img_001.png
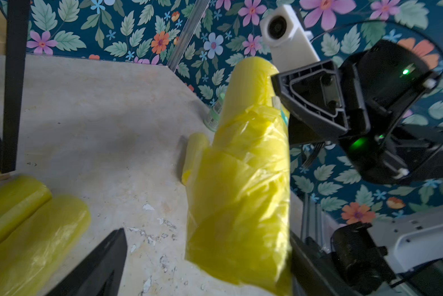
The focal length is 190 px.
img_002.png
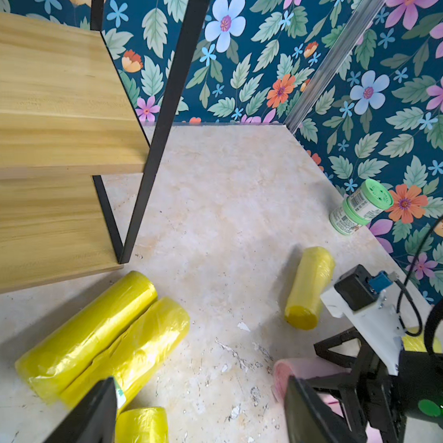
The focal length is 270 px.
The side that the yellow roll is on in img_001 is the left.
